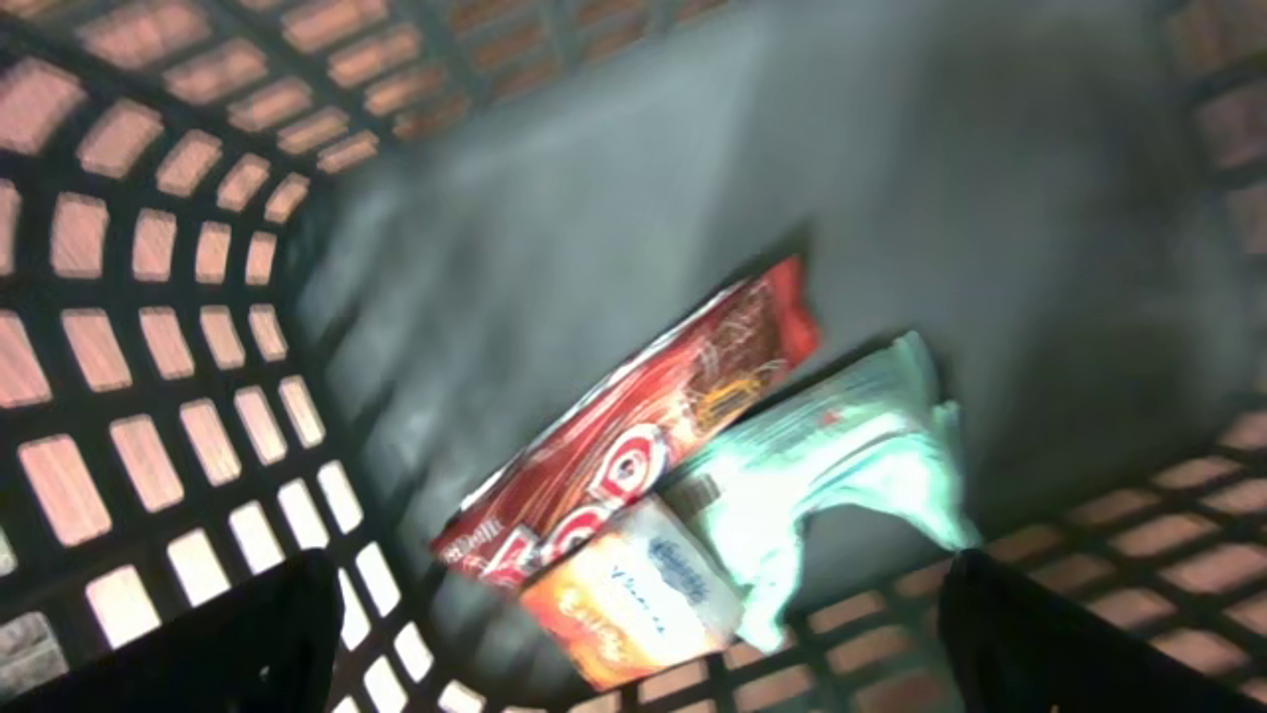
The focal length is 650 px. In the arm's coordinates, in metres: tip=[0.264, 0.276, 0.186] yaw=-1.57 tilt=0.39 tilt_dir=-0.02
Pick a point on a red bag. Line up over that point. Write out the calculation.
Red bag: pixel (662, 405)
Spot straight below the gripper: (632, 430)
Offset right in the picture ≈ 0.010 m
Offset up in the picture ≈ 0.008 m
Picture right, in the arm's axes = (cos(yaw), sin(yaw)) = (cos(-1.57), sin(-1.57)) = (0.001, -1.000)
Picture up, in the arm's axes = (-sin(yaw), cos(yaw)) = (1.000, 0.001)
Move = offset right * picture right + offset up * picture up = 0.010 * (0.001, -1.000) + 0.008 * (1.000, 0.001) = (0.008, -0.010) m
Goal = tip + move = (0.264, 0.276) + (0.008, -0.010) = (0.272, 0.266) m
Length of the move = sqrt(0.008^2 + (-0.010)^2) = 0.013 m
Lined up before the move (within 0.02 m)? 0.013 < 0.02, so yes
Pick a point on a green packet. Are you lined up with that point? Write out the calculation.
Green packet: pixel (852, 446)
Spot straight below the gripper: (632, 430)
Offset right in the picture ≈ 0.075 m
Offset up in the picture ≈ -0.004 m
Picture right, in the arm's axes = (cos(yaw), sin(yaw)) = (cos(-1.57), sin(-1.57)) = (0.001, -1.000)
Picture up, in the arm's axes = (-sin(yaw), cos(yaw)) = (1.000, 0.001)
Move = offset right * picture right + offset up * picture up = 0.075 * (0.001, -1.000) + (-0.004) * (1.000, 0.001) = (-0.004, -0.075) m
Goal = tip + move = (0.264, 0.276) + (-0.004, -0.075) = (0.260, 0.201) m
Length of the move = sqrt((-0.004)^2 + (-0.075)^2) = 0.075 m
Lined up (within 0.02 m)? 0.075 >= 0.02, so no
